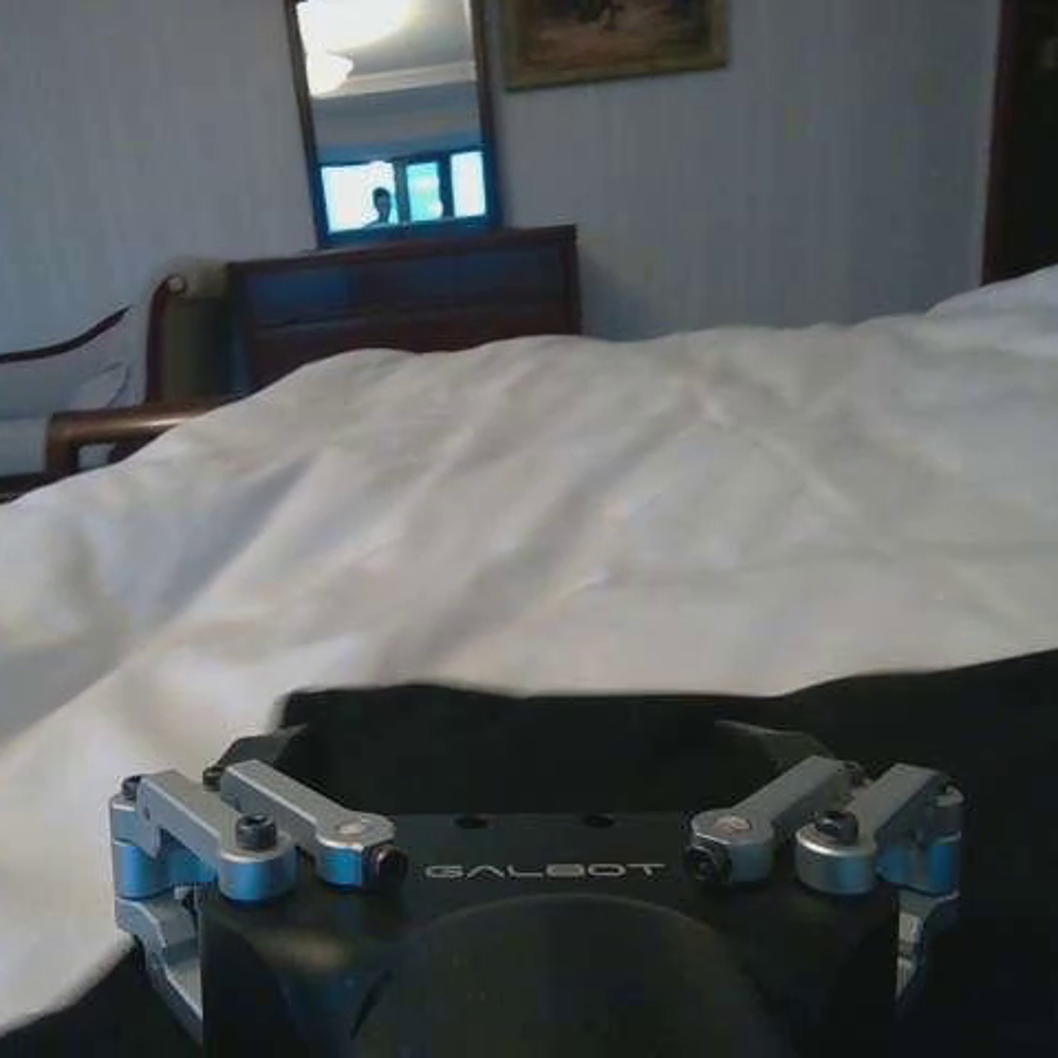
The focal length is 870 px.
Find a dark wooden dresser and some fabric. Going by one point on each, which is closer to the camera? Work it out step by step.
Dark wooden dresser: pixel (419, 296), depth ≈ 285.9 cm
Fabric: pixel (739, 512), depth ≈ 40.3 cm
Depths: 40.3 < 285.9
Closer to the camera: fabric
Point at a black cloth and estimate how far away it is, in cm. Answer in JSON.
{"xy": [1052, 743], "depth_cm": 20.7}
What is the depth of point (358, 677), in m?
0.293
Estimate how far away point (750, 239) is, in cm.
326.4
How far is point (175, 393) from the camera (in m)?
2.803
